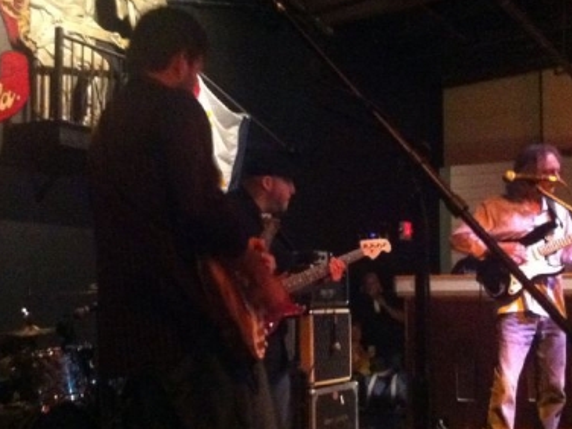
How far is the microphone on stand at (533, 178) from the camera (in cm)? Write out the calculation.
Endpoints: (501, 177), (563, 179)
Physical size ≈ 33.6 cm
Apparent size = sqrt((563 - 501)^2 + (179 - 177)^2) = 62 px
Focal length ≈ 900 px
Distance = focal length * physical size / apparent size = 900 * 33.6 / 62 = 487.7 cm
